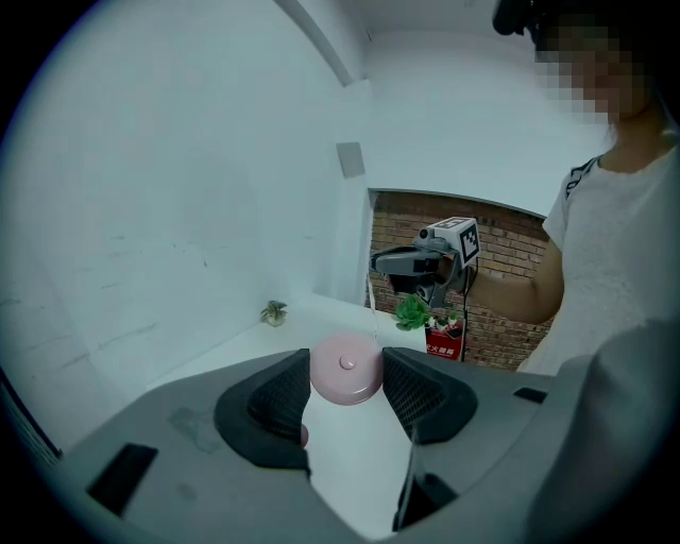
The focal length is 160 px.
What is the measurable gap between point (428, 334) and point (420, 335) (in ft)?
1.673

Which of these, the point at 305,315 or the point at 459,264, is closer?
the point at 459,264

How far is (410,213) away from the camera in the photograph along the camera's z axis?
41.51 inches

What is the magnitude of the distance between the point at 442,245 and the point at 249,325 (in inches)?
24.25

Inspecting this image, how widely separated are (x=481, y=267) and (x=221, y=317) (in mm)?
1447

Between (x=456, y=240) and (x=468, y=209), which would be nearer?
(x=456, y=240)

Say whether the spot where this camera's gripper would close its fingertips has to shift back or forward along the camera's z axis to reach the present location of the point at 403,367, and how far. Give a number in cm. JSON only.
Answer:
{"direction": "back", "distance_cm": 4.0}

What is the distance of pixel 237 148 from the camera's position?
0.344 m

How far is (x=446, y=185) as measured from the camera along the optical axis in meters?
0.803

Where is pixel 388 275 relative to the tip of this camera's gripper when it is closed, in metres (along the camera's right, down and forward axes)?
(0.070, -0.046, 0.156)

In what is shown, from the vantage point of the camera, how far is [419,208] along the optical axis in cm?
102.6

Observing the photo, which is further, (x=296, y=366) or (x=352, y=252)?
(x=352, y=252)

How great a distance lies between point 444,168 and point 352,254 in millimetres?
812

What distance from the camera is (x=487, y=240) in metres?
0.872

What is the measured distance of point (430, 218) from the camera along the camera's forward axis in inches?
39.70

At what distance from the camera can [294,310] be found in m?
0.685

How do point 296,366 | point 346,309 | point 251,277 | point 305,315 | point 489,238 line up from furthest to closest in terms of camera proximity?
point 489,238 → point 346,309 → point 305,315 → point 251,277 → point 296,366

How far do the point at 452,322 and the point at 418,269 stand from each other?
3.617 ft

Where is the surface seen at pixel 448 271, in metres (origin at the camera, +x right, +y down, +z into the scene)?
(0.171, 0.000, 0.230)

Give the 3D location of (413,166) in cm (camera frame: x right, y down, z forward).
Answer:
(44.6, -66.1, 84.9)

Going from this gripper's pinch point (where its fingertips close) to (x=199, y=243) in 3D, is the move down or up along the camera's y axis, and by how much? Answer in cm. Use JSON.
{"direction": "up", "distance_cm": 12.4}

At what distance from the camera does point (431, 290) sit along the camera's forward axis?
25.5 centimetres

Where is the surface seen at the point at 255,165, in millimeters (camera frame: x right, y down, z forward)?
(-277, -339, 418)

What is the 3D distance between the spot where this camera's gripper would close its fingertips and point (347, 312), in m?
0.620

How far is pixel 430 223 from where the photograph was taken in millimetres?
1017

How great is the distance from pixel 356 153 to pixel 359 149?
35 millimetres

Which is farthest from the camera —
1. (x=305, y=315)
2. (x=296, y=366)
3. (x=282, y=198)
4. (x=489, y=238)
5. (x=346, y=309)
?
(x=489, y=238)
